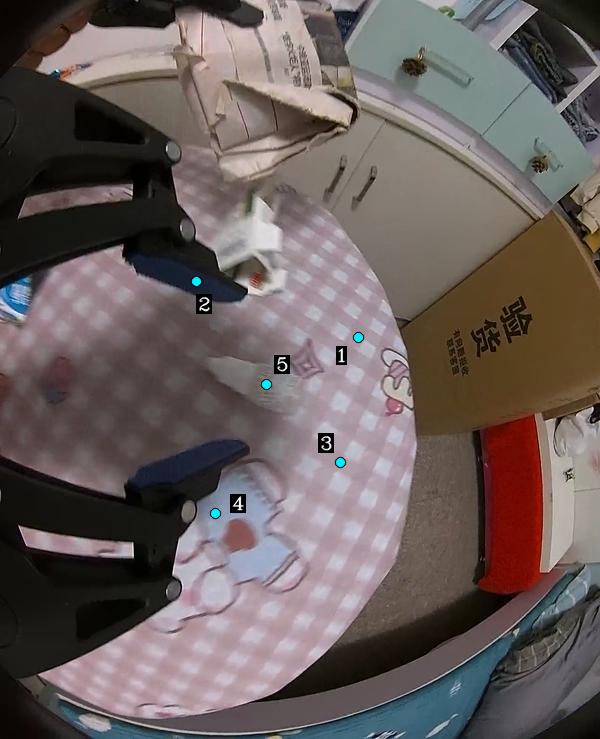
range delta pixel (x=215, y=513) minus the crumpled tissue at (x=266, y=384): -0.037 m
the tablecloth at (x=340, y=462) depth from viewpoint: 0.176 m
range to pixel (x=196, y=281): 0.088 m
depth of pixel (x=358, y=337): 0.213 m
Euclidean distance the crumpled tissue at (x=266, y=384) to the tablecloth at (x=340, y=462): 0.068 m
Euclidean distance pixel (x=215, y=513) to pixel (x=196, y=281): 0.123 m
